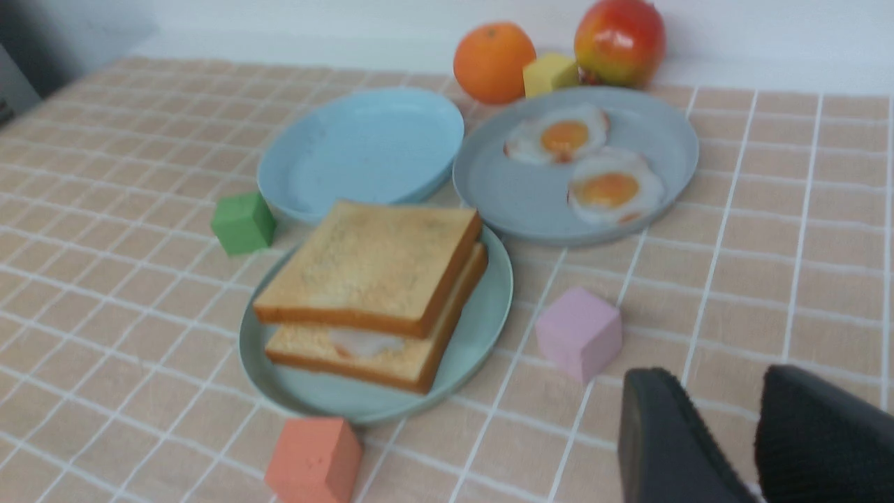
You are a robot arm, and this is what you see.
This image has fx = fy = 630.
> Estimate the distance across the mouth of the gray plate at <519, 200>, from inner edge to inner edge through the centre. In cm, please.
17.2
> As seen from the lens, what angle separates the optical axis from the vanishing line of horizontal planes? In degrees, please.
43
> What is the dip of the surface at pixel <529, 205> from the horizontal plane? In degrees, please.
1
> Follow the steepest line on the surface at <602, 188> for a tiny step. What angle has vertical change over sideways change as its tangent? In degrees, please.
3
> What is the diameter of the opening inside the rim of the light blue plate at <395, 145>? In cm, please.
17.3
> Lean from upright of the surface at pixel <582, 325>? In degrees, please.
89
